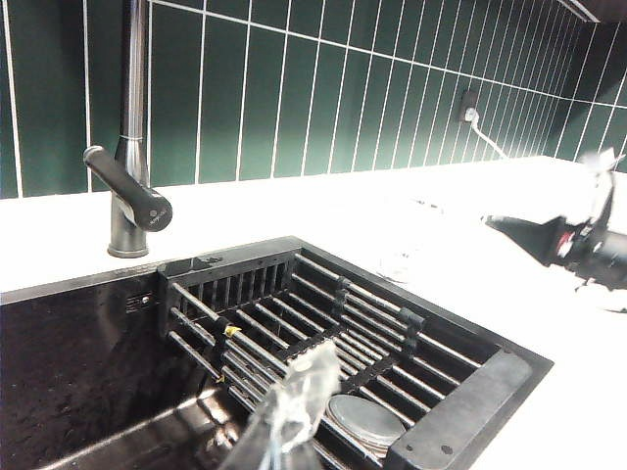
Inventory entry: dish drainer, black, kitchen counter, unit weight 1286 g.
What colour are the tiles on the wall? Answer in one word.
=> Green
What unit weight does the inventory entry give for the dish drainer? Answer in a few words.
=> 1286 g
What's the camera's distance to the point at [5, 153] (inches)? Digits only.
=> 19.0
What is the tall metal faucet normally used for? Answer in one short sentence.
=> It is used to run water into the sink.
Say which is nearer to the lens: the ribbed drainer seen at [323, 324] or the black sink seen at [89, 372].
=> black sink
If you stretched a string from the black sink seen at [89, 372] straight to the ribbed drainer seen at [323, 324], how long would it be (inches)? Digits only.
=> 11.0
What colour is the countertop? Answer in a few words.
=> It is white
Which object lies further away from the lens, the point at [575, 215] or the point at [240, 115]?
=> point at [240, 115]
